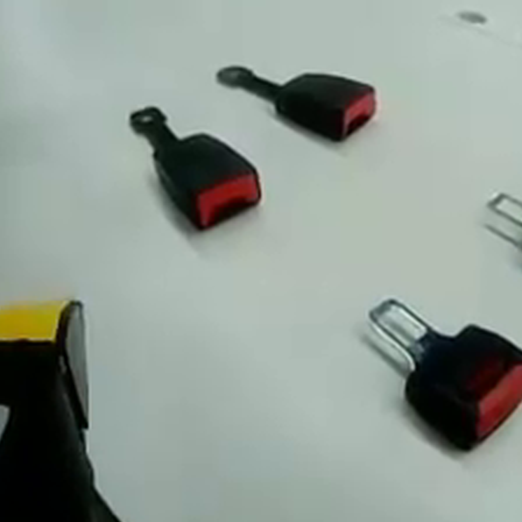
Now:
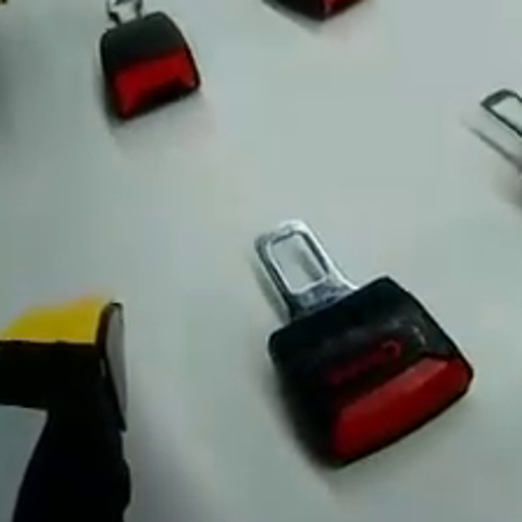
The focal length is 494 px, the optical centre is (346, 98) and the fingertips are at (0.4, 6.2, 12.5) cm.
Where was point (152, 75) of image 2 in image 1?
[224, 194]
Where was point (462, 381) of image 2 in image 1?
out of view
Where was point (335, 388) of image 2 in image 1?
[471, 395]
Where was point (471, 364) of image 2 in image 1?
out of view
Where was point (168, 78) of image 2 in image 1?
[235, 195]
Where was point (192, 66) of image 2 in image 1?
[257, 185]
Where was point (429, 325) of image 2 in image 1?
[512, 345]
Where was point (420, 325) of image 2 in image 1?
[509, 345]
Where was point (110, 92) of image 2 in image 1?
[189, 207]
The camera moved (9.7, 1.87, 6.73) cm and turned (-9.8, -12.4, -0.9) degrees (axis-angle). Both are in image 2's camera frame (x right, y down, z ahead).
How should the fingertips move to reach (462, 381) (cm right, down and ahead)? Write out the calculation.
Same point in image 1: out of view, so can't triangulate
Estimated depth ≈ 13.2 cm
Right of the camera ≈ 3.6 cm
Down from the camera ≈ 8.8 cm
From the fingertips = (right, down, depth) - fingertips = (3.6, 8.8, 13.2) - (0.4, 6.2, 12.5) = (3.2, 2.6, 0.7) cm
Between the fingers? no
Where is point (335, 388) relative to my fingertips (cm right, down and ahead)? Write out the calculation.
Same point in image 1: (471, 395)
Lens distortion: too large to triangulate
Estimated depth ≈ 12.3 cm
Right of the camera ≈ -0.3 cm
Down from the camera ≈ 8.2 cm
From the fingertips = (right, down, depth) - fingertips = (-0.3, 8.2, 12.3) - (0.4, 6.2, 12.5) = (-0.7, 2.0, -0.2) cm
Between the fingers? no
